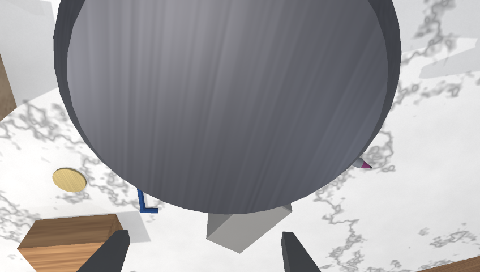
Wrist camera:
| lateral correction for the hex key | left |
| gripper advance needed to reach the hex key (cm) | 9.2 |
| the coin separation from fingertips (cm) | 15.5 |
